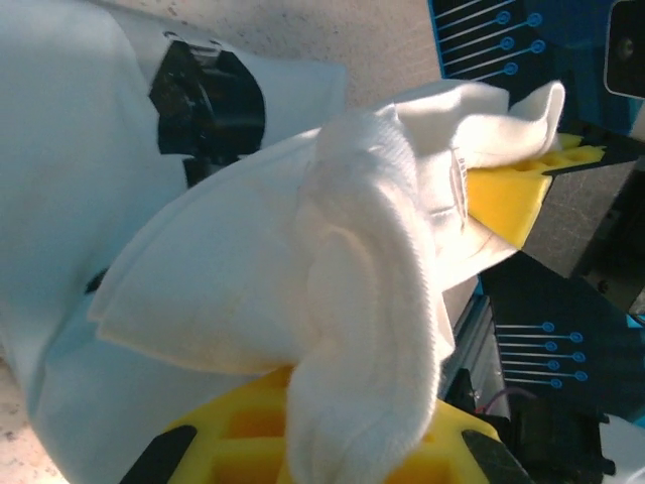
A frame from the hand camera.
Which one is deeper in the image, pixel (237, 95) or pixel (100, 380)?
A) pixel (100, 380)
B) pixel (237, 95)
Answer: B
Please verify whether the lens is less than 20 cm from pixel (73, 120).
A) No
B) Yes
Answer: B
Which has the larger distance to the camera, pixel (558, 33) or pixel (40, 73)?
A) pixel (40, 73)
B) pixel (558, 33)
Answer: B
